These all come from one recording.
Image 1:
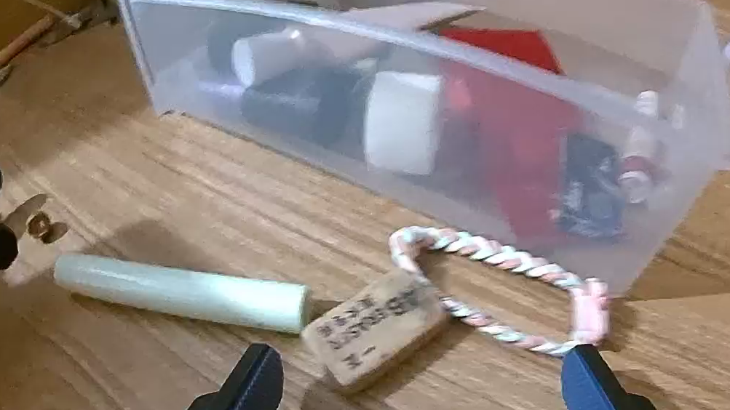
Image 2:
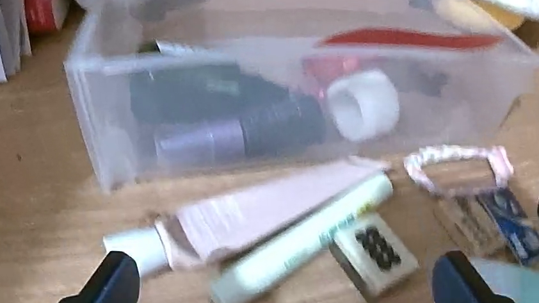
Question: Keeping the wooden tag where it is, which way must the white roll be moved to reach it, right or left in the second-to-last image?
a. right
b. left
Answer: a

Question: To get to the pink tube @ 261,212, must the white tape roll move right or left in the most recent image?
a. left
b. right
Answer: a

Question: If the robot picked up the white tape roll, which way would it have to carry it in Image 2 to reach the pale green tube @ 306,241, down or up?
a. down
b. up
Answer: a

